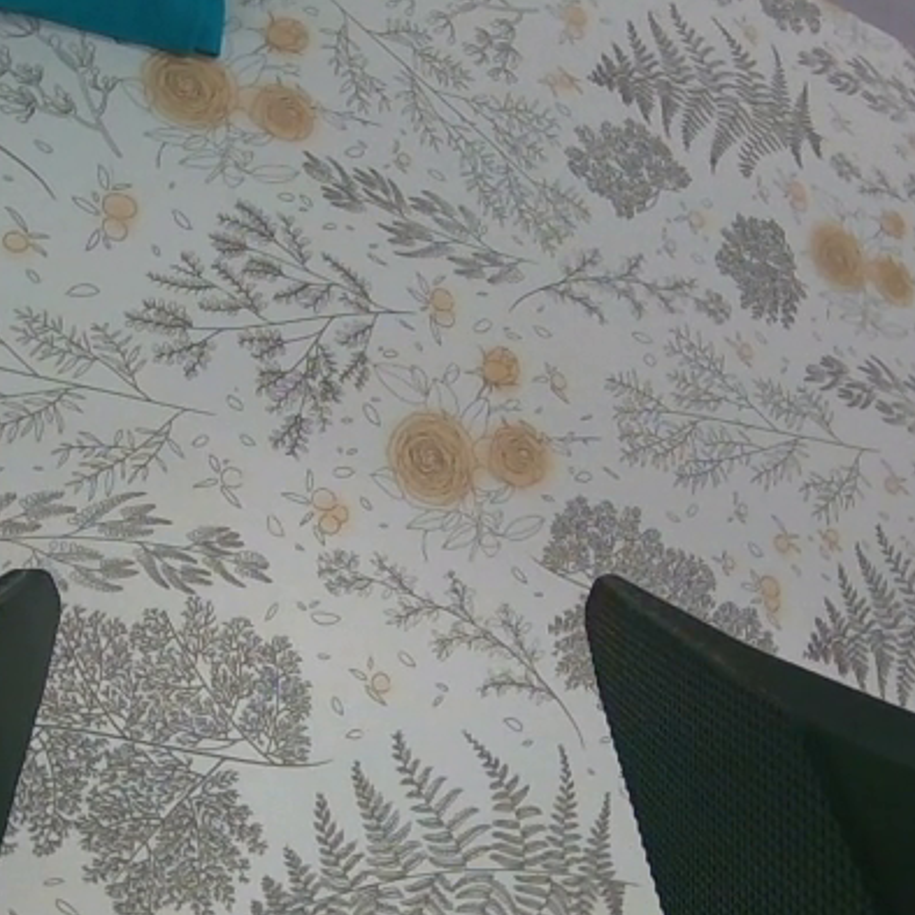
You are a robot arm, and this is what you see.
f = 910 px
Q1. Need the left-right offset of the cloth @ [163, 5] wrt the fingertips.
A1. left 6.2 cm

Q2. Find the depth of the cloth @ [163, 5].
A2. ~35.1 cm

